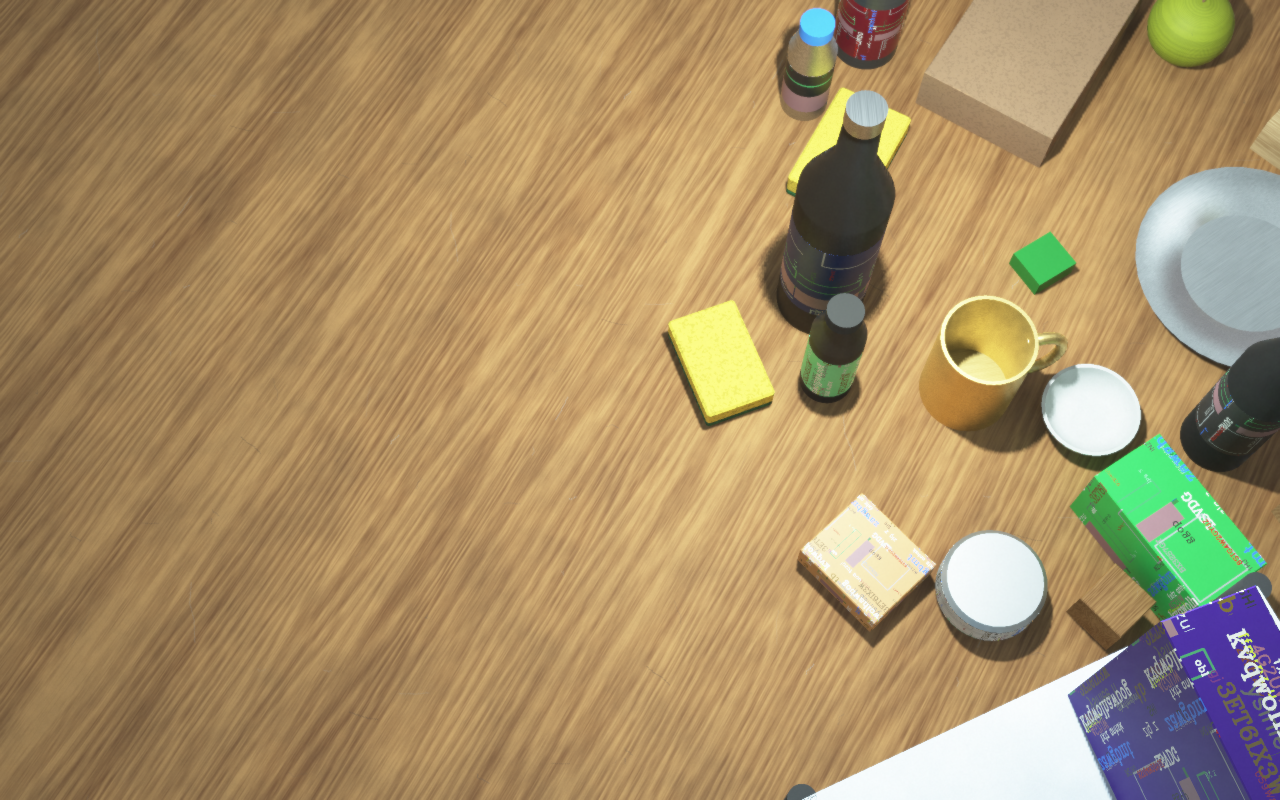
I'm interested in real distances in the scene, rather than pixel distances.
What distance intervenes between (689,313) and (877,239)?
0.693 feet

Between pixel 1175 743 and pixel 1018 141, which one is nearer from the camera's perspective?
pixel 1175 743

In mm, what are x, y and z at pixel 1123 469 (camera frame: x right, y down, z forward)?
(383, 55, 1233)

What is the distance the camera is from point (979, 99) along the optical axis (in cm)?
139.5

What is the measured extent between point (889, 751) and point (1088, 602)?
0.20 metres

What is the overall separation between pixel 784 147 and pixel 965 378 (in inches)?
12.47

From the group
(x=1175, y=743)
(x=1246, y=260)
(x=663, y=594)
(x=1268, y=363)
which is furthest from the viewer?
(x=1246, y=260)

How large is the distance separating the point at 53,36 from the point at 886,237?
2.643ft

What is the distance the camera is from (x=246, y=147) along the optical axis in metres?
1.43

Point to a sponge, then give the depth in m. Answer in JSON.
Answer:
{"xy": [720, 363], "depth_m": 1.323}

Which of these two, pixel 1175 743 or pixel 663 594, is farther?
pixel 663 594

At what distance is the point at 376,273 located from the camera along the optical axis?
1382mm

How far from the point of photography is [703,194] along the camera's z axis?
141.4 cm

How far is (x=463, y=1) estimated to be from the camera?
4.898 ft

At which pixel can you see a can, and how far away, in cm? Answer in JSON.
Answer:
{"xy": [991, 585], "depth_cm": 124.0}

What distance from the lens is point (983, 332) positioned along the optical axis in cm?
131.8

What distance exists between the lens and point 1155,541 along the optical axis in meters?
1.21

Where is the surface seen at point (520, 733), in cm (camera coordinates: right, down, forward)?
(-9.4, 26.3, 122.9)

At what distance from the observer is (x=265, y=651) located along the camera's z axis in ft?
4.11
